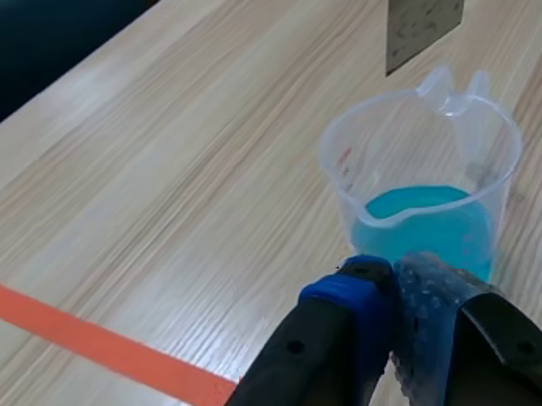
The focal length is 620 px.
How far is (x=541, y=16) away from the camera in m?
0.507

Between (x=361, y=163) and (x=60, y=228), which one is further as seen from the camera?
(x=60, y=228)

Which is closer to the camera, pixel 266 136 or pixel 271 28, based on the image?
pixel 266 136

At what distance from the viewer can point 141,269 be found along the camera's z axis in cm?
38.6

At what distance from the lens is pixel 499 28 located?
1.653 feet

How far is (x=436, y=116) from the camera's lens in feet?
1.059

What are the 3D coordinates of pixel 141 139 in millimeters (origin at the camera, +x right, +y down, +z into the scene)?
(-98, -47, 490)

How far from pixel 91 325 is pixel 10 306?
61 millimetres

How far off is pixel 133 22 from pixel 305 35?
0.189 meters

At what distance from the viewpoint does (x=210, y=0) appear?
649 mm

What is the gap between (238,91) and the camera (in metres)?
0.514

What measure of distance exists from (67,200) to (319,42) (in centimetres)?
24.8

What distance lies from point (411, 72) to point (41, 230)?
0.973 ft

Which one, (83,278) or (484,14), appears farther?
(484,14)

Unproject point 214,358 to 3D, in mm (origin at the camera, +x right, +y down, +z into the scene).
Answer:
(-29, 82, 325)

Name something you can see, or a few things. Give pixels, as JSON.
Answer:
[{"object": "beaker", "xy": [425, 189]}]

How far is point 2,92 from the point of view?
0.634 meters

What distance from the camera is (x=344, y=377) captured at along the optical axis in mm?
97
